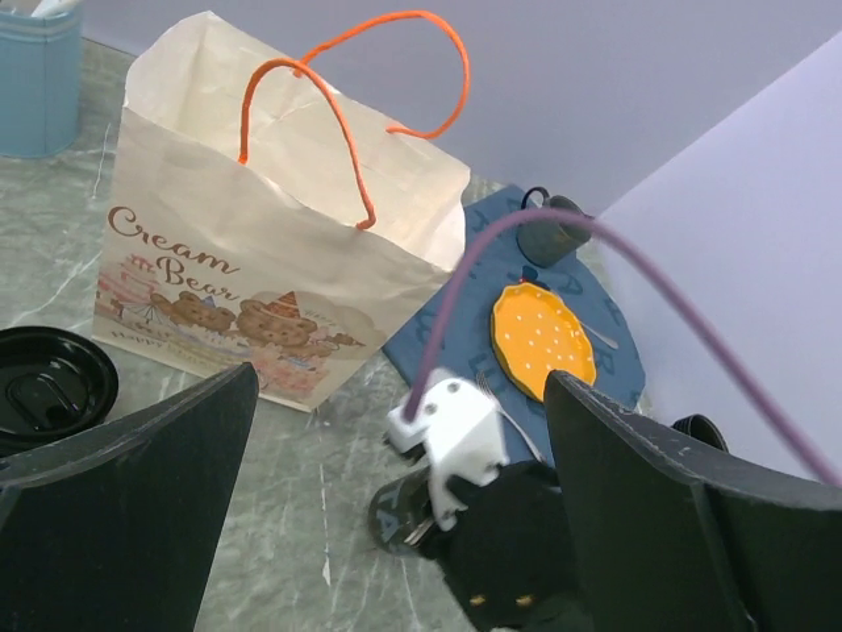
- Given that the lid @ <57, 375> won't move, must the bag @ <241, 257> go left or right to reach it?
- Left.
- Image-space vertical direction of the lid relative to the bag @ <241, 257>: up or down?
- Down.
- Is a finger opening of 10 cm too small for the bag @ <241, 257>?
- Yes.
